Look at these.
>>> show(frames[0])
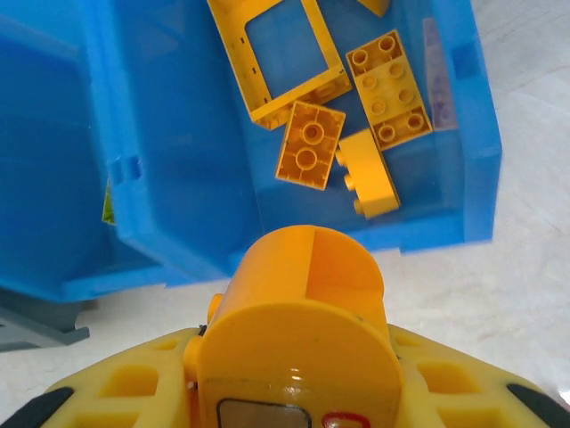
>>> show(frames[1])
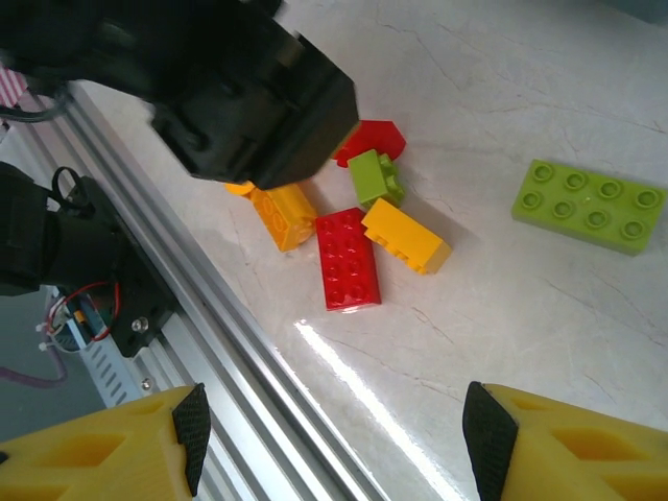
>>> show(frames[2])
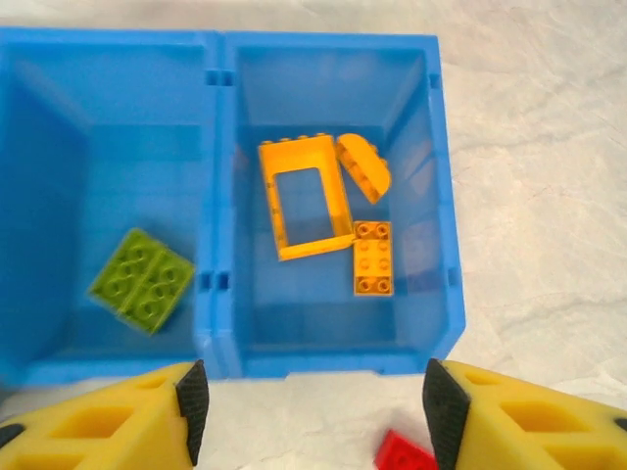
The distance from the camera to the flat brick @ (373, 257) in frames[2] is 12.9 in.
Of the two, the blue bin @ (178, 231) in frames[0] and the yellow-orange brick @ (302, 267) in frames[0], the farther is the blue bin.
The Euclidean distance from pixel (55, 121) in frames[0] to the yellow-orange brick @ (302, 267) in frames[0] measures 12.0 in.
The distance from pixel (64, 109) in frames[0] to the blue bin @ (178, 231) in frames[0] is 8.3 in.
